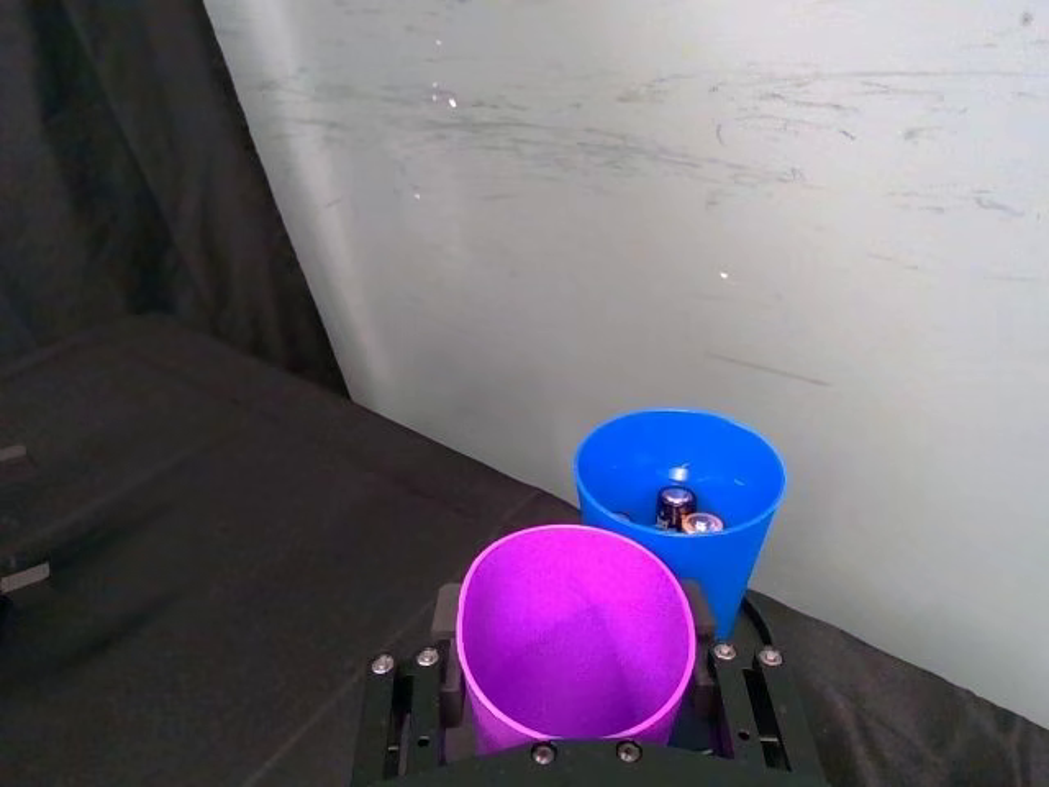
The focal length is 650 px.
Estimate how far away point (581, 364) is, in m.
0.788
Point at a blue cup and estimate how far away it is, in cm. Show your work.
Pixel: (613, 450)
Endpoints: (607, 423), (757, 552)
Apparent size = √((757 - 607)² + (552 - 423)²) = 198 px
True size ≈ 6.4 cm
Distance from the camera = focal length · true size / apparent size = 650 · 6.4 / 198 = 21.0 cm
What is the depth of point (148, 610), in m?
0.396
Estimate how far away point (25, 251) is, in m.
0.686
